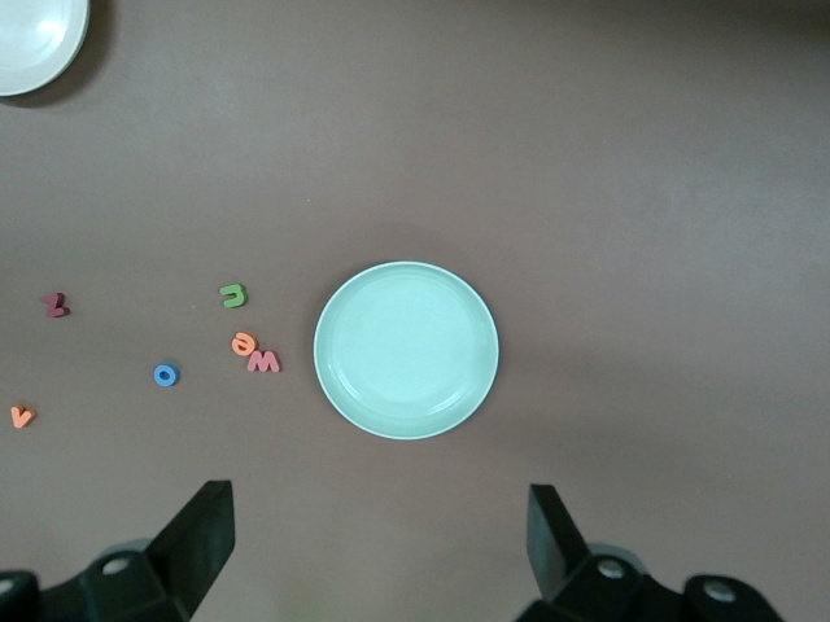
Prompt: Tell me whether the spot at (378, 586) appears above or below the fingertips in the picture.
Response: below

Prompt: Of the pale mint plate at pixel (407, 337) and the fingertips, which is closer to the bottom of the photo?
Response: the fingertips

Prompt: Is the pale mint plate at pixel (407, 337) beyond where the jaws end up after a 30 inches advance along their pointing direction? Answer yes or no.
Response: no

